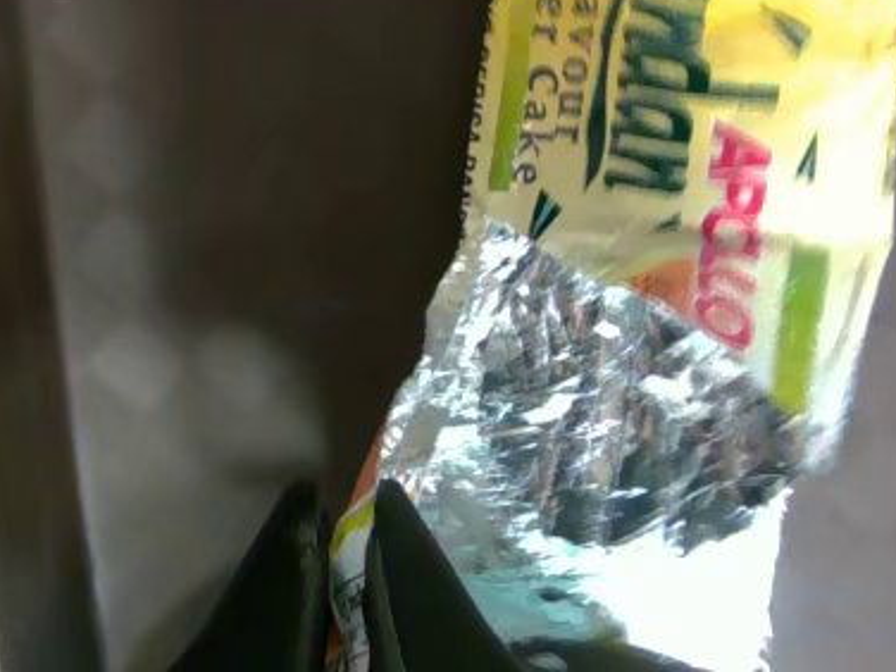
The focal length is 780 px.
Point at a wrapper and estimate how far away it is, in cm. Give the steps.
Position in the image: (627, 396)
Edges: (469, 165), (885, 259)
Size in the image = sqrt((885 - 469)**2 + (259 - 165)**2) = 426 px
Real size ~ 5.1 cm
Depth = focal length * real size / size in the image = 780 * 5.1 / 426 = 9.3 cm
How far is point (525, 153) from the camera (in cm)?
9.5
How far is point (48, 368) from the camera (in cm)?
12.5
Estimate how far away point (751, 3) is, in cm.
9.0
